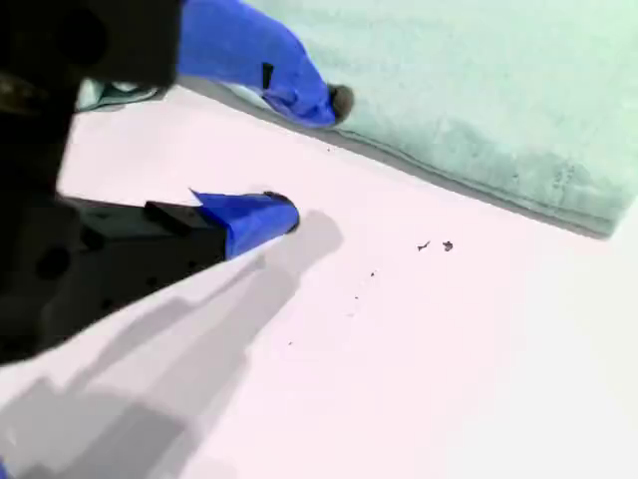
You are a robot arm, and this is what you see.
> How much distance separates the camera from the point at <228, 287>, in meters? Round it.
Roughly 0.16 meters.
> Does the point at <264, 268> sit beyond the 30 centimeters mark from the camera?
No.
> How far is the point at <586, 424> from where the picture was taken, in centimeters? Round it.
Roughly 11 centimeters.
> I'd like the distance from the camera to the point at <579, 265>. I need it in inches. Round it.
Roughly 5 inches.
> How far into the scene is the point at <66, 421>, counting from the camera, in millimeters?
Roughly 144 millimeters.
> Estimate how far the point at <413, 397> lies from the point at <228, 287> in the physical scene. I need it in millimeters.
Roughly 78 millimeters.
